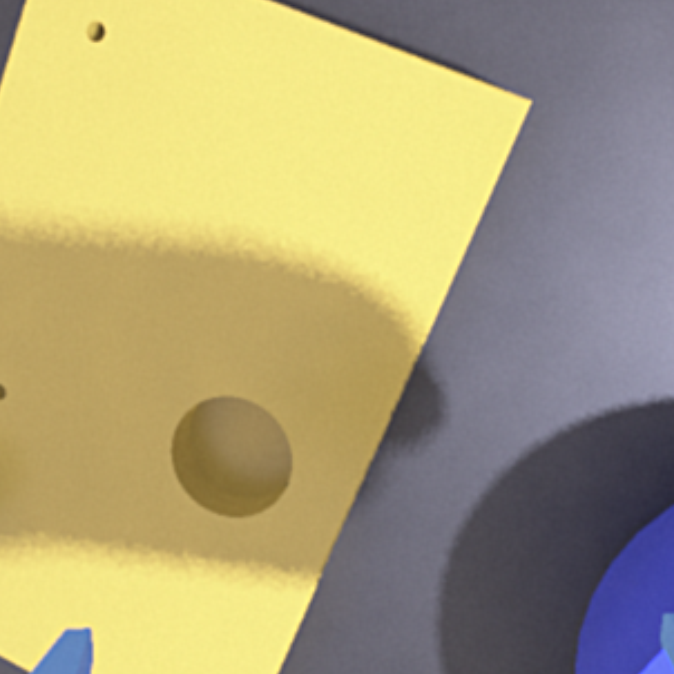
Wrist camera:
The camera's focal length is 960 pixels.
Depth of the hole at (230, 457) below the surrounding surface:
1.3 centimeters
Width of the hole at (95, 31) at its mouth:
0.5 centimeters
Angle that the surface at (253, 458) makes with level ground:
0°
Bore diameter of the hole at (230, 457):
2.8 centimeters
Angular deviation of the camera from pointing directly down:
16°
